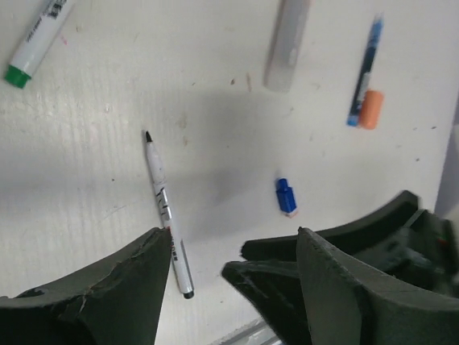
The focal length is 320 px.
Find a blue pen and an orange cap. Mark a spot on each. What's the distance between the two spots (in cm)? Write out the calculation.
Blue pen: at (378, 26), depth ~ 33.8 cm
Orange cap: at (372, 105), depth ~ 34.6 cm
Difference in the image plane ~ 8.4 cm
Depth difference = 34.6 - 33.8 = 0.8 cm
Total distance = sqrt(difference in the image plane**2 + depth difference**2) = sqrt(8.4**2 + 0.8**2) = 8.4 cm
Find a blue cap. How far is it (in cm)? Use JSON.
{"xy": [284, 191], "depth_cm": 29.8}
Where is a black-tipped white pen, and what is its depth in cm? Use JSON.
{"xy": [179, 257], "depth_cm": 24.8}
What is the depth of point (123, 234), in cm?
21.4
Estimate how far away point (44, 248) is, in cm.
18.5
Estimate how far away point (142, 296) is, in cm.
10.5
